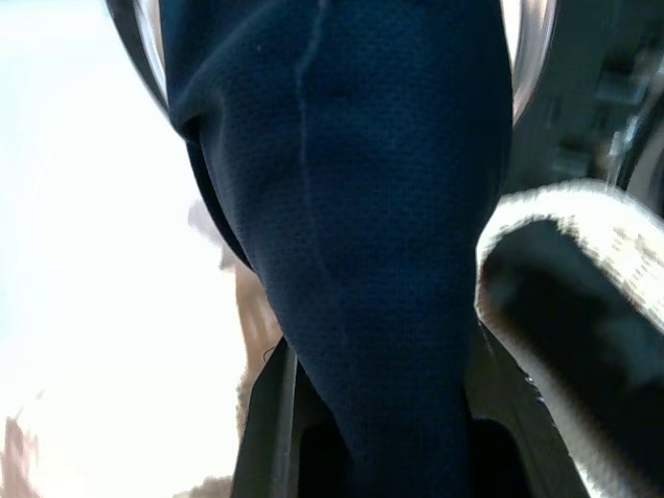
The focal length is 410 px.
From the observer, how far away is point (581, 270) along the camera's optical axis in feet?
0.93

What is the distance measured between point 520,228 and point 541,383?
0.359ft

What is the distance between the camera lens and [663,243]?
32.1 centimetres

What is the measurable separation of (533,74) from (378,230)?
26.0 centimetres

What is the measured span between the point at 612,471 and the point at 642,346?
7.8 centimetres

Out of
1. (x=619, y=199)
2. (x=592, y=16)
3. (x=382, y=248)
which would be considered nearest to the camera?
(x=382, y=248)

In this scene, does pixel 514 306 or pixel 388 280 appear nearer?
pixel 388 280

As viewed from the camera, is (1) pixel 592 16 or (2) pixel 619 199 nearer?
(1) pixel 592 16

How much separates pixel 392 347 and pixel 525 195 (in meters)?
0.31

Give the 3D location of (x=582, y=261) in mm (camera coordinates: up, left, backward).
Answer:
(-9, -178, -289)

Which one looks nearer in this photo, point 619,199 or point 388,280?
point 388,280

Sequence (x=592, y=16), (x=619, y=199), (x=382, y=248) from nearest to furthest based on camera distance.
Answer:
(x=382, y=248) < (x=592, y=16) < (x=619, y=199)

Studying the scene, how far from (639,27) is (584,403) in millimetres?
225

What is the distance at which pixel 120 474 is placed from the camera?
0.19m

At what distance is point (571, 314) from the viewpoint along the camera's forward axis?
271 mm

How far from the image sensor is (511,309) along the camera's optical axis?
0.951 feet

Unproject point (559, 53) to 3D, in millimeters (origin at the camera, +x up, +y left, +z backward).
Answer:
(121, -141, -253)

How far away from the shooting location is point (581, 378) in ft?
0.85

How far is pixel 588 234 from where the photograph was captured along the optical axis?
0.33 meters

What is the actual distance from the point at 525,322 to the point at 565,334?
2.5cm

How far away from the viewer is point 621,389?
24.7cm

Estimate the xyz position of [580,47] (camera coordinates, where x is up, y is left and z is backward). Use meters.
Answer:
(0.121, -0.150, -0.246)

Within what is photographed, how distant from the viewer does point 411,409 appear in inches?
2.64
